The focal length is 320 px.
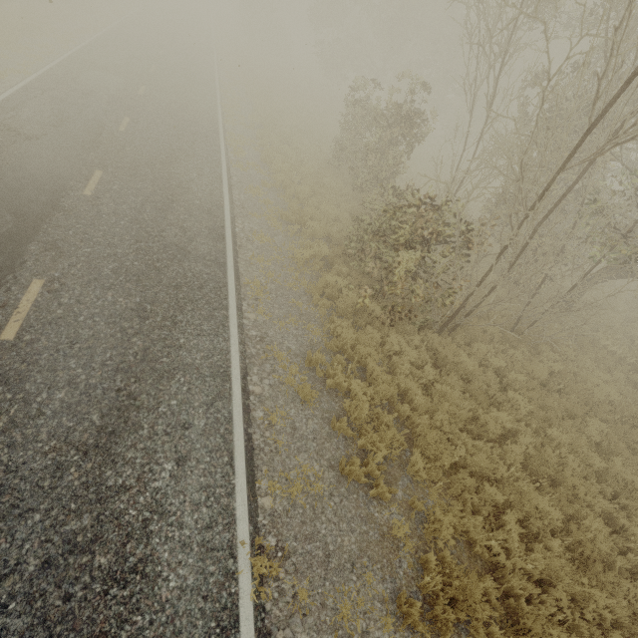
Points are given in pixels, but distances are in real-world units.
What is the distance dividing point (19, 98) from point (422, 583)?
17.9m

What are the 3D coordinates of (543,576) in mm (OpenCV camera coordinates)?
(3876, 4443, 5500)

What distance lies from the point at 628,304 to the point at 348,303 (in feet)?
54.9

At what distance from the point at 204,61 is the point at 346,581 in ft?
106

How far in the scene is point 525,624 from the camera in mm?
4551

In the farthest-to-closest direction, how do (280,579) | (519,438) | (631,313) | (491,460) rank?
1. (631,313)
2. (519,438)
3. (491,460)
4. (280,579)

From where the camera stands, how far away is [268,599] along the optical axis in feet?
13.6

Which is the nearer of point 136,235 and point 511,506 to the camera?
point 511,506

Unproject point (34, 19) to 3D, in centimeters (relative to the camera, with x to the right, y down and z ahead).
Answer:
(-1575, -1658, 1766)

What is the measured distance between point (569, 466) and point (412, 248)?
6.09 m

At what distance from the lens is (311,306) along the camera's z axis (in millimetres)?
8609

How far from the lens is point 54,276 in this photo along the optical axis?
6297 mm

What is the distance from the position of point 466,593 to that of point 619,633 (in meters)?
3.40

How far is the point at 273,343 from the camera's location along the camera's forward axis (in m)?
7.28

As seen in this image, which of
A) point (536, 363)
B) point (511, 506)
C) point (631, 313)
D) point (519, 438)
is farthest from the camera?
point (631, 313)

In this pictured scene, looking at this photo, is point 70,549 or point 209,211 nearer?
point 70,549

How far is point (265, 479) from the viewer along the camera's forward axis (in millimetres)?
5160

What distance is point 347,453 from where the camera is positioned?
5969mm

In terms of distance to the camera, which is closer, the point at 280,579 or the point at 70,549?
the point at 70,549

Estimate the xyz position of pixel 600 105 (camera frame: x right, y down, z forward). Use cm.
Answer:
(637, -484, 722)

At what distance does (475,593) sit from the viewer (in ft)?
14.7

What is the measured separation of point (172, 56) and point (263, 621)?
3008cm

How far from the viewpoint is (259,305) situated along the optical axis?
7984mm
